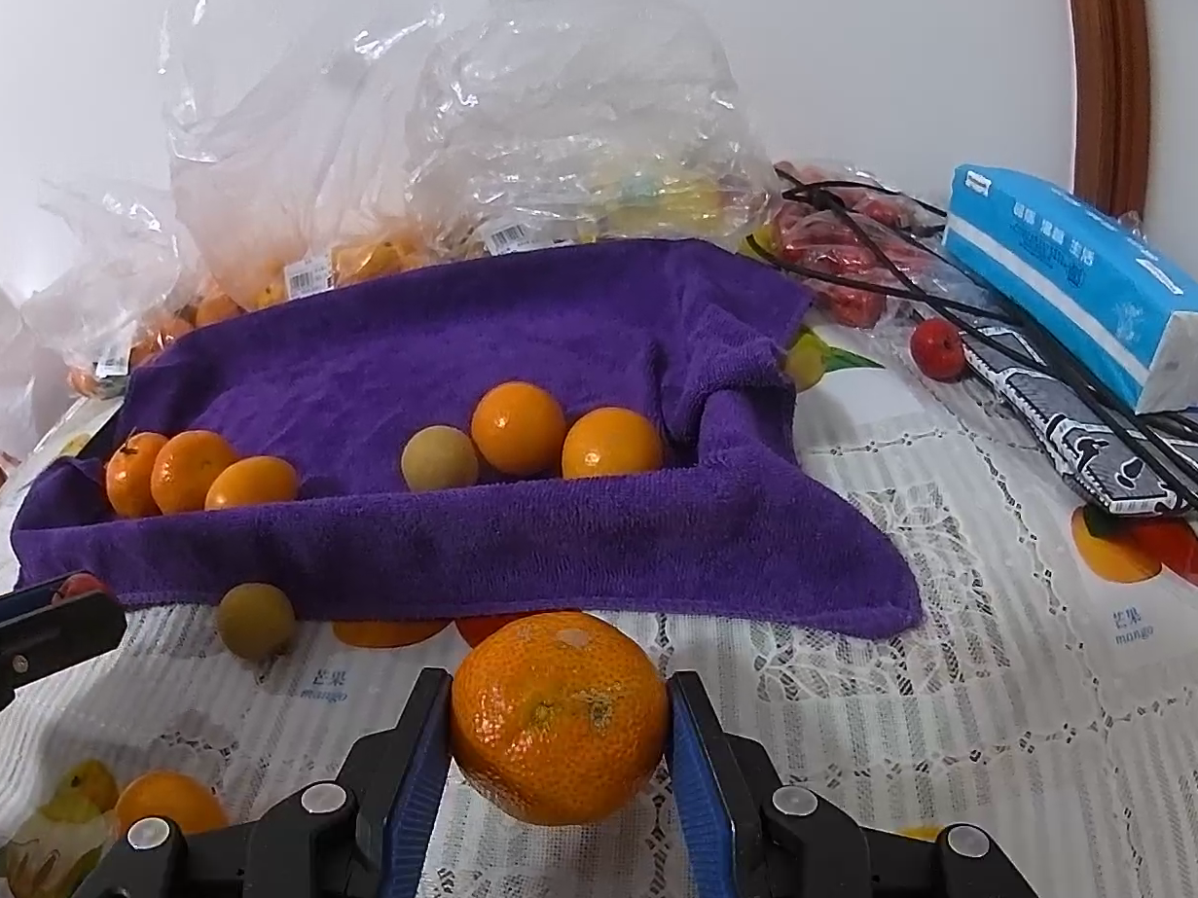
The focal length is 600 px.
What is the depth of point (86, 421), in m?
0.385
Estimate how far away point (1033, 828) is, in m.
0.095
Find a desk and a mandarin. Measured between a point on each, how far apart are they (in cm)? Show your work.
Desk: pixel (985, 747), depth ~ 11.3 cm
Mandarin: pixel (558, 716), depth ~ 9.9 cm
Difference in the image plane ~ 10.6 cm
Depth difference = 11.3 - 9.9 = 1.4 cm
Straight-line distance = sqrt(difference in the image plane**2 + depth difference**2) = sqrt(10.6**2 + 1.4**2) = 10.7 cm
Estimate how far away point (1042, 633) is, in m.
0.128
